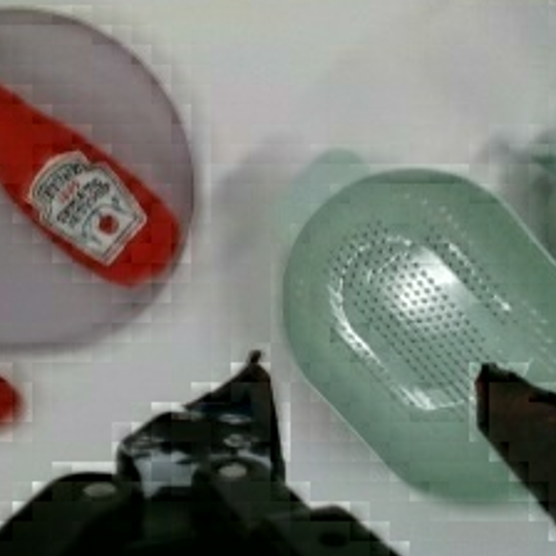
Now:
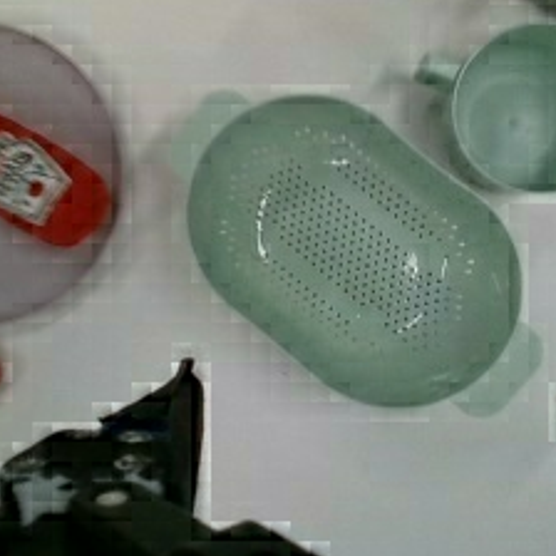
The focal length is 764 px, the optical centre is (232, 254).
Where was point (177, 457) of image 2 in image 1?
on the gripper
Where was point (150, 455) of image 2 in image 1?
on the gripper
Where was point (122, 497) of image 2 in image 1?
on the gripper
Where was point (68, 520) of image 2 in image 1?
on the gripper
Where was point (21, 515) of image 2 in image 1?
on the gripper
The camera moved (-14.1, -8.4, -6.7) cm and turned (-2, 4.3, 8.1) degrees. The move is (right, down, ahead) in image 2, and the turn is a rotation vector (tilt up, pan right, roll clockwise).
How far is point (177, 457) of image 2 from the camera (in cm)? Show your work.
Same point in image 1: it moves with the camera, so can't triangulate
Depth by eye ≈ 12.1 cm
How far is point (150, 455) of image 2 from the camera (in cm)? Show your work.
Same point in image 1: it moves with the camera, so can't triangulate
Depth by eye ≈ 11.6 cm
